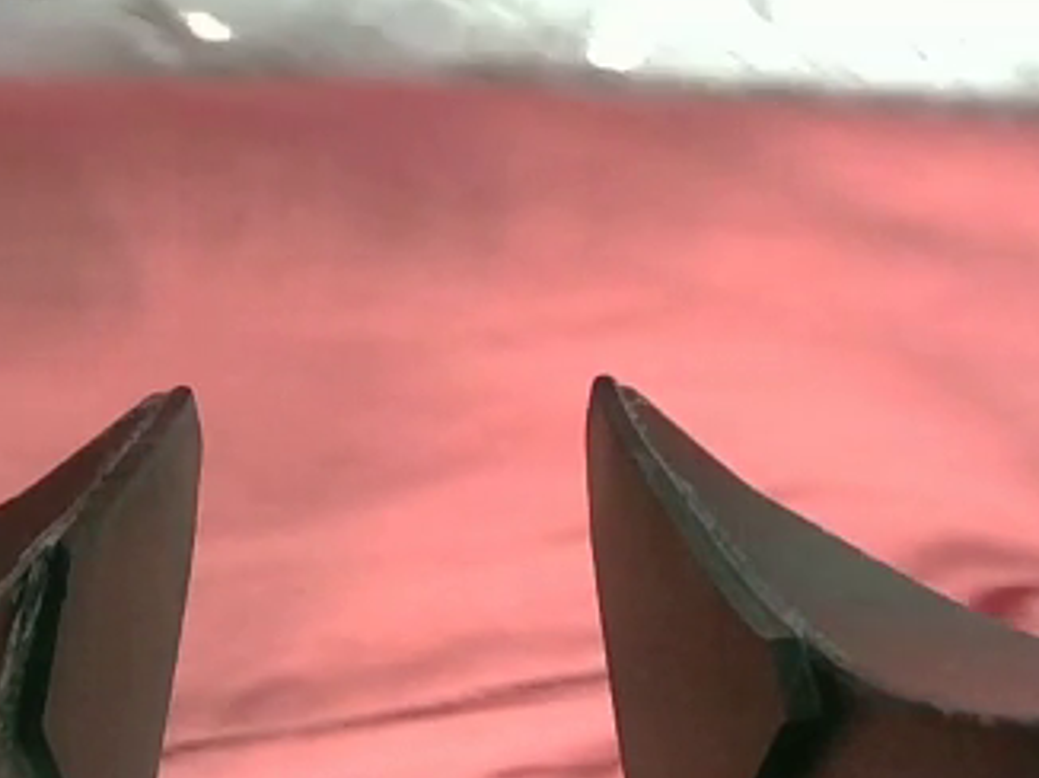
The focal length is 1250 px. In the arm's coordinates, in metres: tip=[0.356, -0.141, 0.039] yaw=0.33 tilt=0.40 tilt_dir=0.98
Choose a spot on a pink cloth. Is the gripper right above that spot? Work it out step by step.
Pink cloth: pixel (384, 288)
Going straight down, the gripper lands at: (317, 271)
Offset right in the picture ≈ 0.010 m
Offset up in the picture ≈ -0.005 m
Picture right, in the arm's axes = (cos(yaw), sin(yaw)) = (cos(0.33), sin(0.33)) = (0.946, 0.324)
Picture up, in the arm's axes = (-sin(yaw), cos(yaw)) = (-0.324, 0.946)
Move = offset right * picture right + offset up * picture up = 0.010 * (0.946, 0.324) + (-0.005) * (-0.324, 0.946) = (0.011, -0.001) m
Target = tip + move = (0.356, -0.141) + (0.011, -0.001) = (0.367, -0.142) m
Distance to move = sqrt(0.011^2 + (-0.001)^2) = 0.011 m
Lined up (within 0.02 m)? 0.011 < 0.02, so yes
